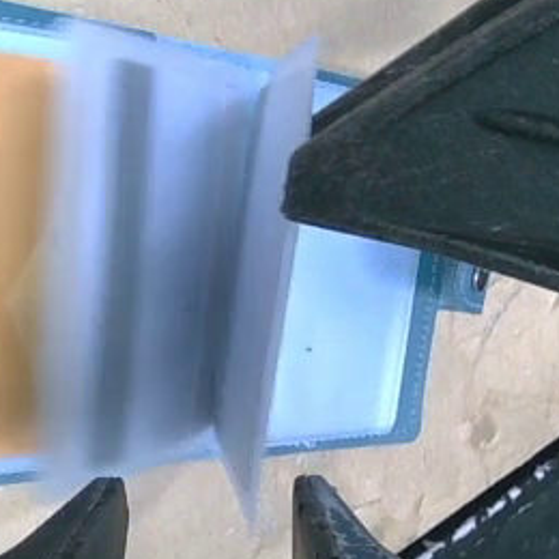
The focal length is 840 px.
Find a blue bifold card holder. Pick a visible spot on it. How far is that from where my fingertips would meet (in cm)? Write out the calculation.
Where the fingertips would meet: pixel (207, 494), depth ~ 14.8 cm
Blue bifold card holder: pixel (102, 304), depth ~ 19.8 cm
Forward = object depth - fingertip depth = 19.8 - 14.8 = 5.0 cm
Right of the fingertips ~ -2.8 cm
Down from the fingertips ~ -3.6 cm
Straight-line distance = sqrt(forward**2 + right**2 + down**2) = sqrt(5.0**2 + (-2.8)**2 + (-3.6)**2) = 6.8 cm
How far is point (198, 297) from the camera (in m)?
0.208
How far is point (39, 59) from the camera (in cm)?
17.8
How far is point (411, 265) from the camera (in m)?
0.252
